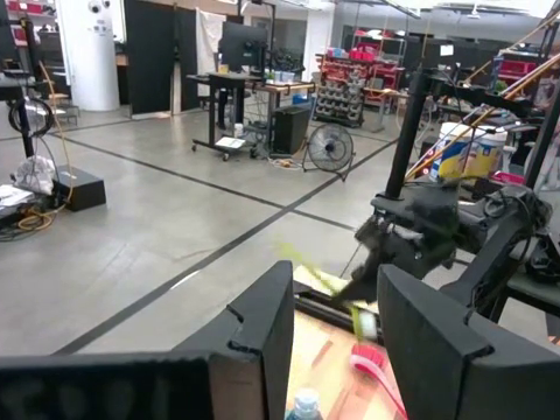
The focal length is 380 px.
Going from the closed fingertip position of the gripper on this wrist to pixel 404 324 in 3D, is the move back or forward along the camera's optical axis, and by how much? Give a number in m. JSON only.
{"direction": "back", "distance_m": 0.025}

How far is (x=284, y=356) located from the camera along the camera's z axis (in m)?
0.085

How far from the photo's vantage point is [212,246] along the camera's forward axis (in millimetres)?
2706

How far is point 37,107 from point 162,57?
8.453ft

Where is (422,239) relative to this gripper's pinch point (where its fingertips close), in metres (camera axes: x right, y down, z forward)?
(0.185, 0.022, 0.413)

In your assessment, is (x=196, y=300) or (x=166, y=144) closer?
(x=196, y=300)

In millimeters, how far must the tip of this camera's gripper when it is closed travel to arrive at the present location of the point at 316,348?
719

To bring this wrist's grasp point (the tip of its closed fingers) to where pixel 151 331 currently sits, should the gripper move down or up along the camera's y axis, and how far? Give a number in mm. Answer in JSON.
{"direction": "down", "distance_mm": 593}

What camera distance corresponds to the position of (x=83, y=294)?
216.4 cm

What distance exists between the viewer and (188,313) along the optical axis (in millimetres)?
2071

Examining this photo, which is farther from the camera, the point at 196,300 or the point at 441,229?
the point at 196,300

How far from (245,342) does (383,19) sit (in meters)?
6.001

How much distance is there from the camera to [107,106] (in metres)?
5.688

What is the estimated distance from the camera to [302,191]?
3.732 m

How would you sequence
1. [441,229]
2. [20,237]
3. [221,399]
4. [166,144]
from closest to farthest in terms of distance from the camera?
[221,399], [441,229], [20,237], [166,144]

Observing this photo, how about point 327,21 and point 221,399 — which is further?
point 327,21

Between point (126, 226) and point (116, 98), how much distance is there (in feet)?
11.837

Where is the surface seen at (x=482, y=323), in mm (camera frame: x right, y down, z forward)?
(38, 21, 68)

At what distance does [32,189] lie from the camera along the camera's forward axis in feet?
9.666

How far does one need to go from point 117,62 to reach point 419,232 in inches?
239.24

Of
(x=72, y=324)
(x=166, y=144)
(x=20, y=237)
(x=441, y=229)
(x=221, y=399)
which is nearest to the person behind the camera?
(x=221, y=399)

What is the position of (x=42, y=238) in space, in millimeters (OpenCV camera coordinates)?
(-1613, 196, 2667)

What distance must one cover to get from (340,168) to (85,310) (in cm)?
302.3

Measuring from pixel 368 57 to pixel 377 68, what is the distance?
0.717ft

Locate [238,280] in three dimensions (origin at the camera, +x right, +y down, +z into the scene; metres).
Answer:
(-0.252, 0.437, 2.359)

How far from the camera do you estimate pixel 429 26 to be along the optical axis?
5.015 m

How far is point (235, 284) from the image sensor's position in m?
2.321
